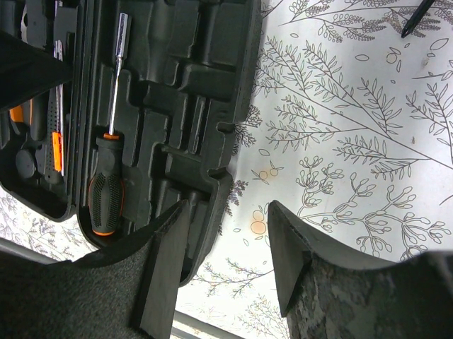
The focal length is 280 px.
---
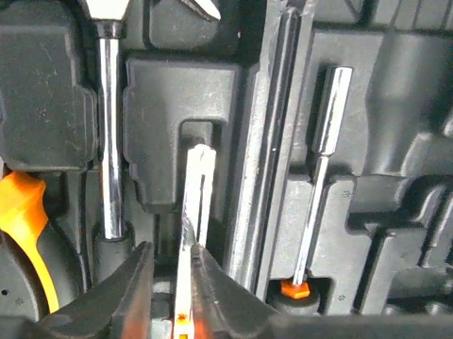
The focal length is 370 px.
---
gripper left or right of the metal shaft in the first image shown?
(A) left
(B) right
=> (B)
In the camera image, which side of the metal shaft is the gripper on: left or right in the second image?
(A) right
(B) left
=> (A)
